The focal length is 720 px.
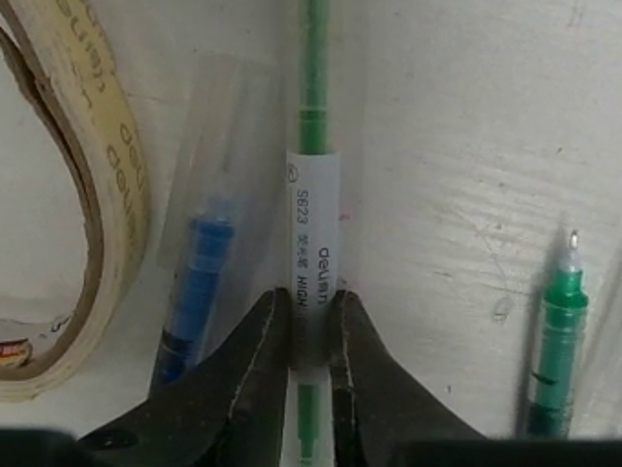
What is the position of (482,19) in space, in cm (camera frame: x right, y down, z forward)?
(3.1, -3.8, 12.6)

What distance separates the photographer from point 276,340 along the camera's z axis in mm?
121

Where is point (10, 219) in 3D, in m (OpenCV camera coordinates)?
(-0.060, -0.003, 0.144)

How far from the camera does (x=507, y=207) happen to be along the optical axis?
0.139 m

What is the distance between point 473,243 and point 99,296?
0.240 ft

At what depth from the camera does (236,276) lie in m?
0.145

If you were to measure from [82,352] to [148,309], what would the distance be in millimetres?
16

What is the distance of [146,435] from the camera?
7.7 centimetres

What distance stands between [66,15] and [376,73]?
0.177ft

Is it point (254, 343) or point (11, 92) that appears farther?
point (11, 92)

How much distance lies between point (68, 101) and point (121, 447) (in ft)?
0.217

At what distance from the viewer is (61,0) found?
0.118 m

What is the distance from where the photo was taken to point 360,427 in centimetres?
8.0

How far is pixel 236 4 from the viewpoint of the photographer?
0.418 feet

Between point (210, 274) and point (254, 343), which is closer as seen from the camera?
point (254, 343)

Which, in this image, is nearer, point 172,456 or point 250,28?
point 172,456

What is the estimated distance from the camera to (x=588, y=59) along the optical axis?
12.8 cm

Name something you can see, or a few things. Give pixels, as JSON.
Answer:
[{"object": "thin clear green-ink pen", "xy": [314, 57]}, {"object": "beige paper tape ring", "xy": [106, 148]}]
